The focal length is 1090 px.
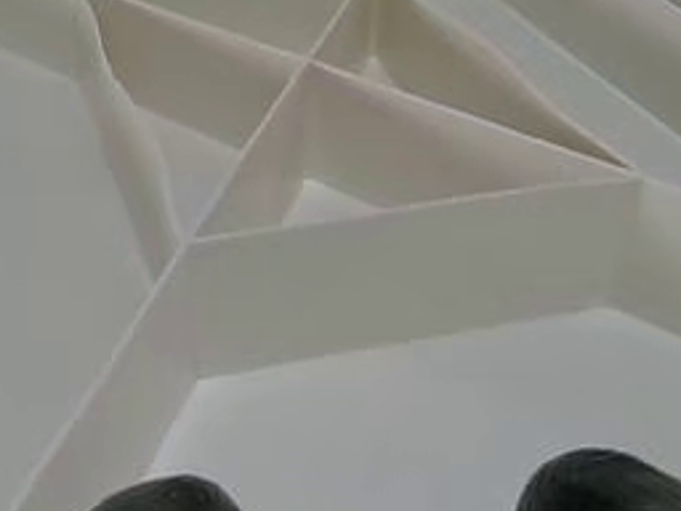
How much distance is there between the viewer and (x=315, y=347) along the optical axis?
22.8 centimetres

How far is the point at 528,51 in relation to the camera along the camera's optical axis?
38.9 centimetres

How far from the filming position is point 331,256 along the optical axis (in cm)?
21.8

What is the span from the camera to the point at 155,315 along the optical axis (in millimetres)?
191

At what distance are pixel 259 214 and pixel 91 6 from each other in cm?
10.7

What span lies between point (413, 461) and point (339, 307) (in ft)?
0.125

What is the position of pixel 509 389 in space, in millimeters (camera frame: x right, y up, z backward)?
(35, -29, -225)

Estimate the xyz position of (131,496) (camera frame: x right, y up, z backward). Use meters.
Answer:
(-0.018, -0.021, -0.093)

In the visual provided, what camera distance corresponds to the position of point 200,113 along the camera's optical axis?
1.015 ft

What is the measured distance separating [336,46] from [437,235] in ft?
0.350

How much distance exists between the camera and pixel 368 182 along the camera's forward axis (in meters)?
0.284

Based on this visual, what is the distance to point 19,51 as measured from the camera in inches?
14.24

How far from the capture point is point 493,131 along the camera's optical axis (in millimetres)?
256

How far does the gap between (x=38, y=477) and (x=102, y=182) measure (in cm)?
14.7

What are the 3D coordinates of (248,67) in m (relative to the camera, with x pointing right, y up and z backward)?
(-0.025, 0.049, -0.293)

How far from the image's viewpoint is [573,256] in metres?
0.240

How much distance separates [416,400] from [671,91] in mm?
160
